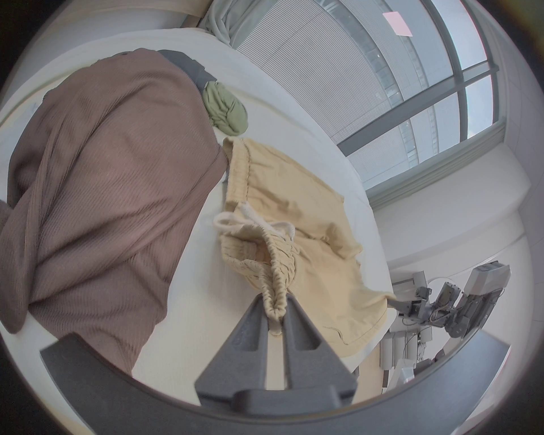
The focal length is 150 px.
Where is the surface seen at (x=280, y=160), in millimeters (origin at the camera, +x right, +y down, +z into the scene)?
(20, -131, 322)

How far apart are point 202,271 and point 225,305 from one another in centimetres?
4.6

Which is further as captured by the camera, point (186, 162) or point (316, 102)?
point (316, 102)

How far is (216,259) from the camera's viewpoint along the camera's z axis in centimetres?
16.0

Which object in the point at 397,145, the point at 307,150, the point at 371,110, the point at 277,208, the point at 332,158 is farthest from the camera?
the point at 397,145

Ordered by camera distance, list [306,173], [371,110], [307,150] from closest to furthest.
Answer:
[306,173]
[307,150]
[371,110]

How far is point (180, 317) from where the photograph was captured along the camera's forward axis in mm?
109

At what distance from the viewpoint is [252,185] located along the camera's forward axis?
205 millimetres

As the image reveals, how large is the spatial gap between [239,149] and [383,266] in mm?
1029

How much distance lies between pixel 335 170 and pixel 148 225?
0.783 m

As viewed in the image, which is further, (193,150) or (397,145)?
(397,145)

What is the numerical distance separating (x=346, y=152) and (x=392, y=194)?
3.052ft

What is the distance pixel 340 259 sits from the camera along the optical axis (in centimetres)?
34.9

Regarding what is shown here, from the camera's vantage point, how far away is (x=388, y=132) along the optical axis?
1.078 metres

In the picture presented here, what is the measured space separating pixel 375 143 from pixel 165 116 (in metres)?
1.723

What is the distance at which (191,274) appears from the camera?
135 millimetres

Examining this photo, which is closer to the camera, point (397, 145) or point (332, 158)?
point (332, 158)

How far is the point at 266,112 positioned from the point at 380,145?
1.456 m

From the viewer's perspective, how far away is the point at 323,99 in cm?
100.3

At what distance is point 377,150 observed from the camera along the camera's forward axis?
4.157 feet

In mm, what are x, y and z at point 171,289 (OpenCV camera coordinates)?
(-97, 69, 115)

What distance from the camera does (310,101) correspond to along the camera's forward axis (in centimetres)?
103.1

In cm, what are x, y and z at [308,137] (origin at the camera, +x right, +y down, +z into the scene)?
(15.9, -34.7, 57.5)
